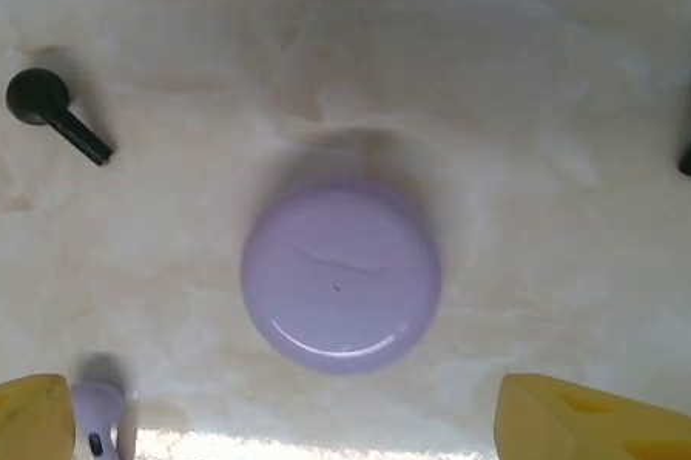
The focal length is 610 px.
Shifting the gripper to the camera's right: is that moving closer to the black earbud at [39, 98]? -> No.
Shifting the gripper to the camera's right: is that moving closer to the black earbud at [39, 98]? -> No.
